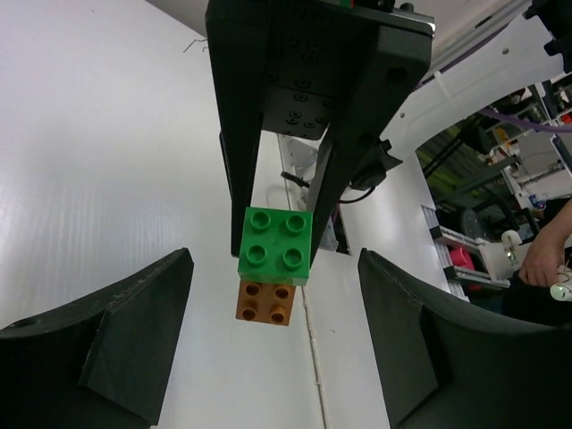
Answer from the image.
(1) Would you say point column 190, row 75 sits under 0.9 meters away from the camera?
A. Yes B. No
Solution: A
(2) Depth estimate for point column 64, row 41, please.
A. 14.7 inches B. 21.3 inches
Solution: A
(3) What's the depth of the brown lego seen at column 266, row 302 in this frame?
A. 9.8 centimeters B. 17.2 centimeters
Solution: B
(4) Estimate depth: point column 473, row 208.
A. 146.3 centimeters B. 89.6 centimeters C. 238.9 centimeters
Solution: A
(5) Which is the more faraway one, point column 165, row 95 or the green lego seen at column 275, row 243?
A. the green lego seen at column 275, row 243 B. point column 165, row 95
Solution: B
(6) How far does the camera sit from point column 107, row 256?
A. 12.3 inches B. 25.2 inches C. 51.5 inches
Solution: A
